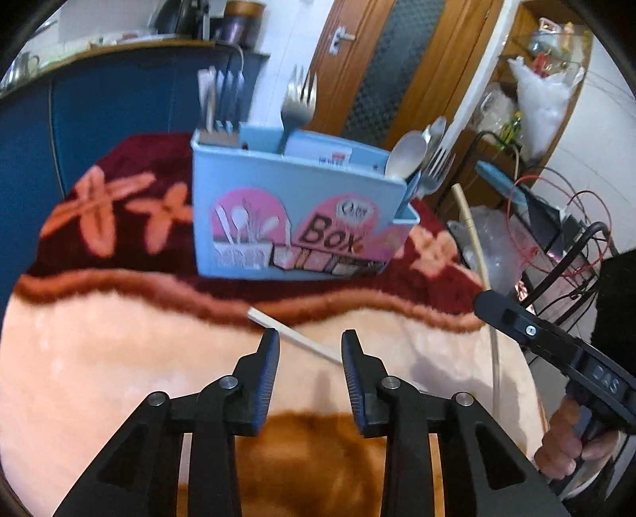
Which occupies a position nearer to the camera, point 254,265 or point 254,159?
point 254,159

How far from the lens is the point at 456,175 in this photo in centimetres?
54.9

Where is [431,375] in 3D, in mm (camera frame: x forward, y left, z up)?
(180, -102, -88)

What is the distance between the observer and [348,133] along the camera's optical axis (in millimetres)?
1242

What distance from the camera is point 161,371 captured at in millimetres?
124

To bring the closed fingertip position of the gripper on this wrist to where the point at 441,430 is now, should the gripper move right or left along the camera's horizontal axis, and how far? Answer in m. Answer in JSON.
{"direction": "right", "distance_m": 0.045}

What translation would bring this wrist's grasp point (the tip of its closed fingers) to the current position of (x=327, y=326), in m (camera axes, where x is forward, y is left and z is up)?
(0.055, -0.012, -0.007)

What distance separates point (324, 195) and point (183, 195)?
17.8cm

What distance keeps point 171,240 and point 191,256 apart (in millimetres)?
29

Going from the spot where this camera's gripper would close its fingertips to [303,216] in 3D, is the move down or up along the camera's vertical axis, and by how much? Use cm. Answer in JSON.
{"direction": "up", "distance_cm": 7.2}

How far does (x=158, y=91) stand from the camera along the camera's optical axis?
505 millimetres

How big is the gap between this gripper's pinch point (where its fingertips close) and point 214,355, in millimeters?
68

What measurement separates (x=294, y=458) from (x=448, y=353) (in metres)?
0.168

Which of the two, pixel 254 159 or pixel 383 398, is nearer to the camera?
pixel 383 398

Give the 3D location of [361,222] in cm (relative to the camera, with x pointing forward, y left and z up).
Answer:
(17.9, -3.7, 3.8)

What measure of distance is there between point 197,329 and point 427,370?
185 millimetres

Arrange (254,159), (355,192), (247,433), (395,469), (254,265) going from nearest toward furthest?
(395,469) → (247,433) → (254,159) → (355,192) → (254,265)

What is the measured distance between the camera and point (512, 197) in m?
0.344

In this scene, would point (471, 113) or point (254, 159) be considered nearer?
point (254, 159)

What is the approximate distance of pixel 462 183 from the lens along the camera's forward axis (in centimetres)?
69.6

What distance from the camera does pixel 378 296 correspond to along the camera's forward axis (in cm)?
22.3

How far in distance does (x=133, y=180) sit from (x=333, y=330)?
290mm

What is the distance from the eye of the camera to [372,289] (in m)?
0.228

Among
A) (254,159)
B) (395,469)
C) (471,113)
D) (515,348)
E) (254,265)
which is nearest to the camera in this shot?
(395,469)

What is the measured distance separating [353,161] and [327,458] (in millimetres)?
233

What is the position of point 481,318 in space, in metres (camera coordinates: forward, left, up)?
(0.115, -0.097, -0.026)

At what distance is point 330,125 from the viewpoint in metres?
1.211
